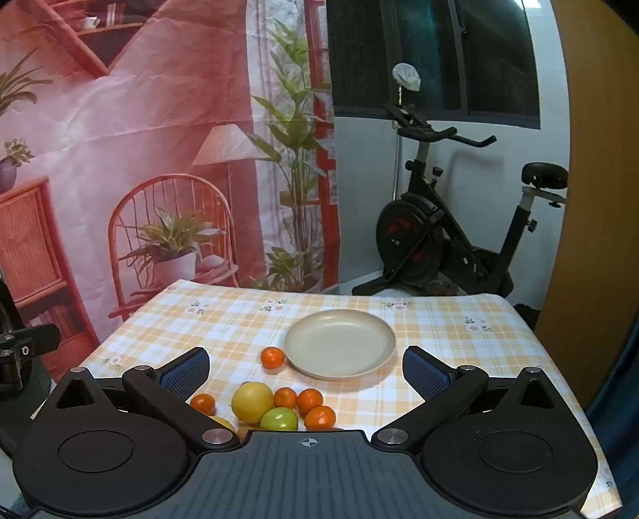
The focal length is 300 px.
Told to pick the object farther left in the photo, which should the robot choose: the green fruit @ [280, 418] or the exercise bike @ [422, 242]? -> the green fruit
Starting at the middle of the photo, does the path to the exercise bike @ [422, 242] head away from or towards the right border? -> towards
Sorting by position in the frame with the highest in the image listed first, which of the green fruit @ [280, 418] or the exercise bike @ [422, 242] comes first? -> the exercise bike
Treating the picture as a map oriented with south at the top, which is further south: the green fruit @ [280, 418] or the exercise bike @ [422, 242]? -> the exercise bike
